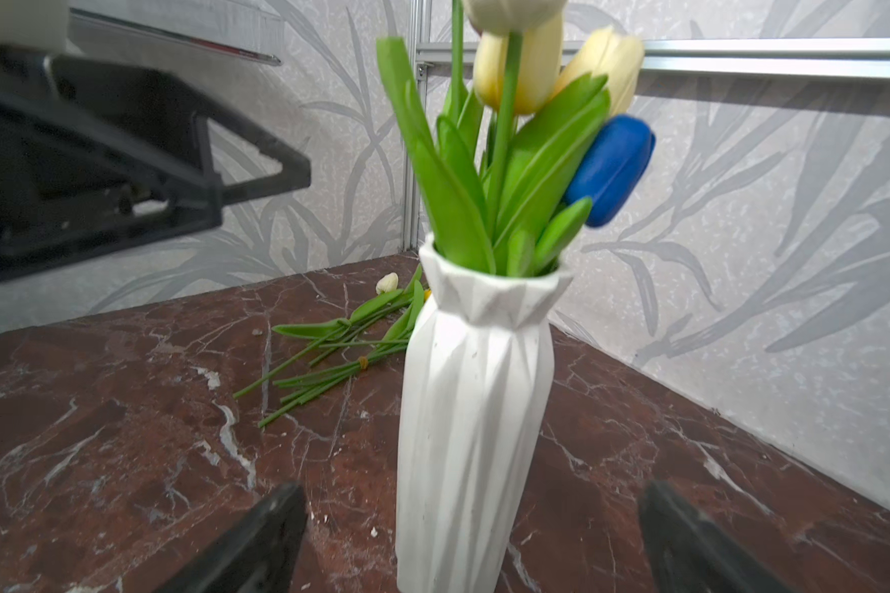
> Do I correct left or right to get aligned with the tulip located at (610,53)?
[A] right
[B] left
[A]
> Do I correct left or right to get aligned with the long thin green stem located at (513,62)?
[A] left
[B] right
[B]
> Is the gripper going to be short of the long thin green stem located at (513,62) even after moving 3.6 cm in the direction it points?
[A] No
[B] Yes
[B]
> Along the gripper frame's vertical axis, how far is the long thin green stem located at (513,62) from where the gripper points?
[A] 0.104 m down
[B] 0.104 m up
[B]
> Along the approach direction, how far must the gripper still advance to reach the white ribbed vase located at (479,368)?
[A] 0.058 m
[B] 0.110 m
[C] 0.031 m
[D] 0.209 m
[A]
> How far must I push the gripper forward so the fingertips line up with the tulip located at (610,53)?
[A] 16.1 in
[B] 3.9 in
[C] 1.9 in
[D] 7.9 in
[B]
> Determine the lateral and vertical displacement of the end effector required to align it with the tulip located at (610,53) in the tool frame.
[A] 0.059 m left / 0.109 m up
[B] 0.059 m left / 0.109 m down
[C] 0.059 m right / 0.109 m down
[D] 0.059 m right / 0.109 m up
[D]
